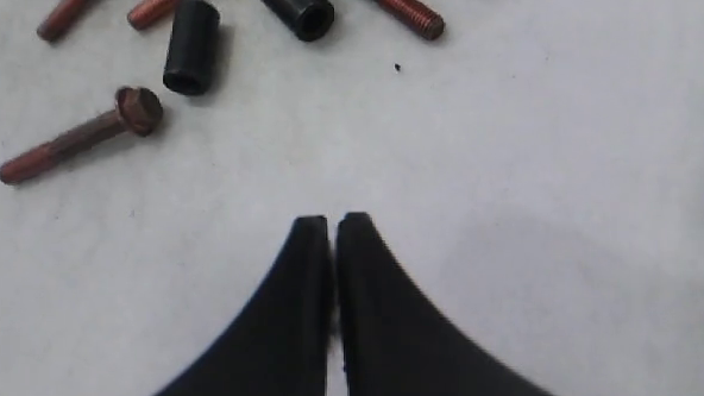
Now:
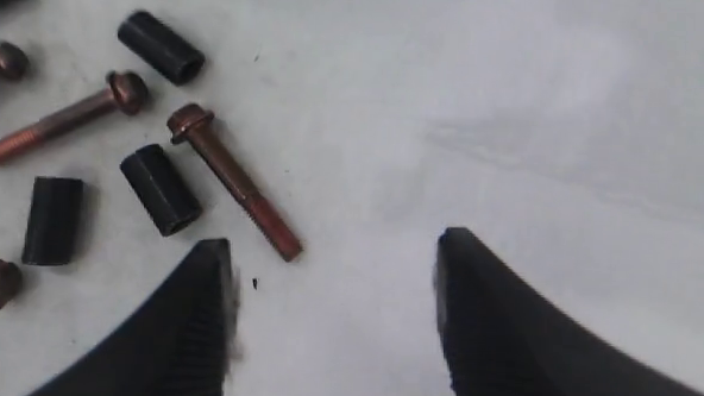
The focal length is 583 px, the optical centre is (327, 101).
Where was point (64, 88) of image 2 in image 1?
out of view
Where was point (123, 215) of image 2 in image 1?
[258, 42]
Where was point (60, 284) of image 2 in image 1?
[199, 116]
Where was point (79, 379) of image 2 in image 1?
on the gripper
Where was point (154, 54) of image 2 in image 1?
out of view
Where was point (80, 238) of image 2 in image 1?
[217, 69]
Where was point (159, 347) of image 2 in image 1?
on the gripper
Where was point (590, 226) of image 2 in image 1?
out of view
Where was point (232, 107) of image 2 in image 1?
out of view
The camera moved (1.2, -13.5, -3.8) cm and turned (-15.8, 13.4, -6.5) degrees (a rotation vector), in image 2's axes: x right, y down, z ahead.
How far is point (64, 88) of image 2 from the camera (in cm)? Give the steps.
Match in image 1: out of view, so can't triangulate
Estimated depth: about 25.1 cm
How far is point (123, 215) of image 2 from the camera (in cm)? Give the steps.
Match in image 1: (258, 42)
Lens distortion: small
Corrected for the turn = (258, 42) rotated by (15.8, -13.4, 6.5) degrees = (120, -156)
Disparity in y = -156 - 215 = -371 px
Pixels from centre = -156 - 101 = -257 px
Depth = (focal length * move down - pixels from centre * move ahead) / disparity = (583 * (-13.5) - (-257) * (-3.8)) / (-371) = (-7870.5 - 976.6) / (-371) = -8847.1 / (-371) = 23.8 cm
